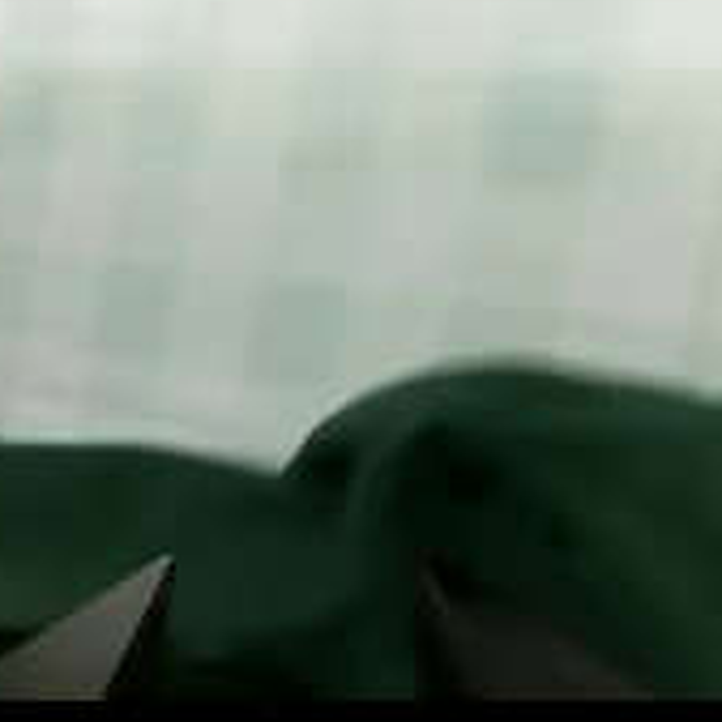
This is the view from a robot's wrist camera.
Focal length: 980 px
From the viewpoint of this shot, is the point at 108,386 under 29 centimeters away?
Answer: nope
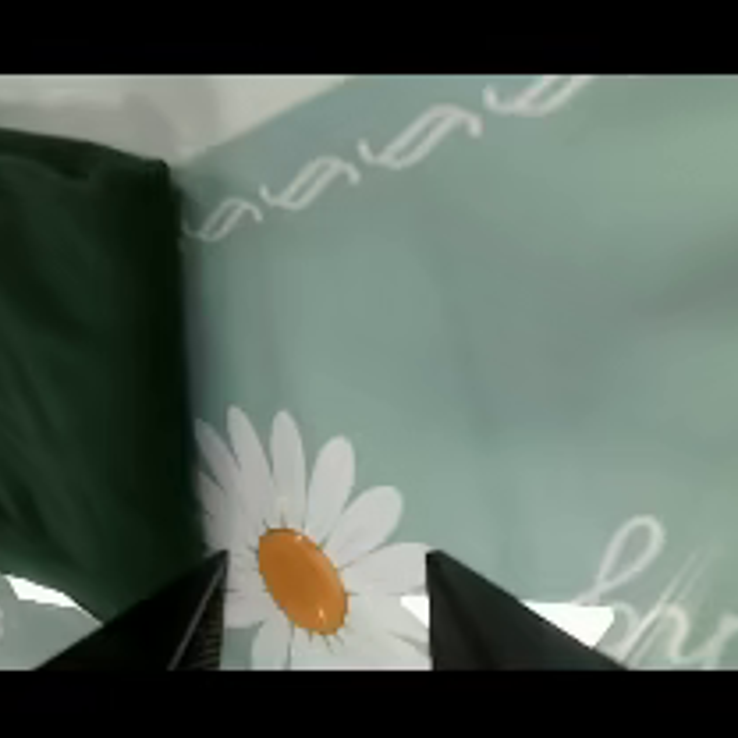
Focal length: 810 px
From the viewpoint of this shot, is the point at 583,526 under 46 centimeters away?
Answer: yep
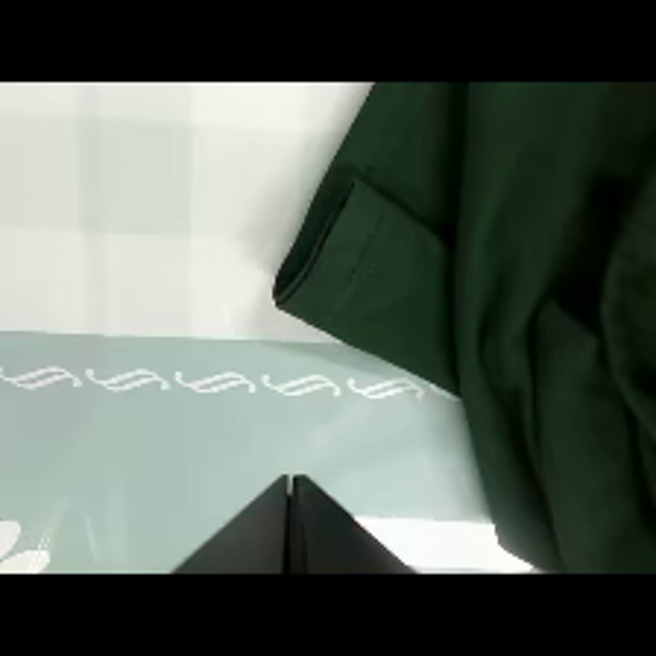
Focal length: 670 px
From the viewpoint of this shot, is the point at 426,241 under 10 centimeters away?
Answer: nope
